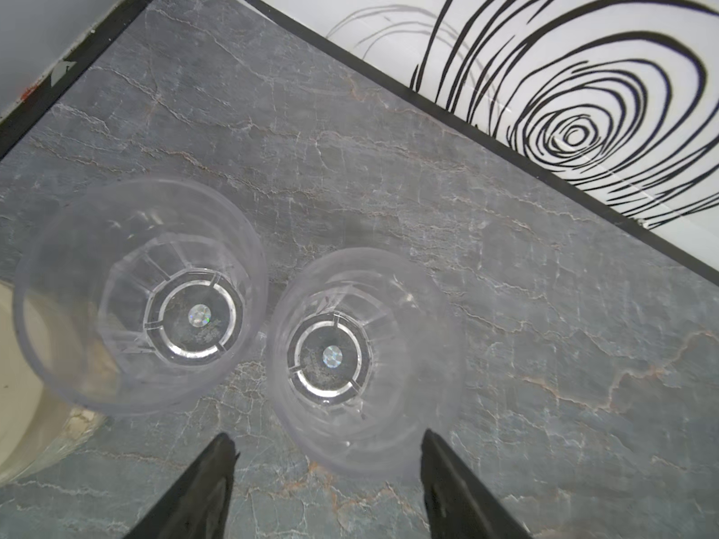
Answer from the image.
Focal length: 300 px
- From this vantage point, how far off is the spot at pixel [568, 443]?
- 10 inches
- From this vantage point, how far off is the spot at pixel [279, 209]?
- 9 inches
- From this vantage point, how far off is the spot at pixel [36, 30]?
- 9 inches
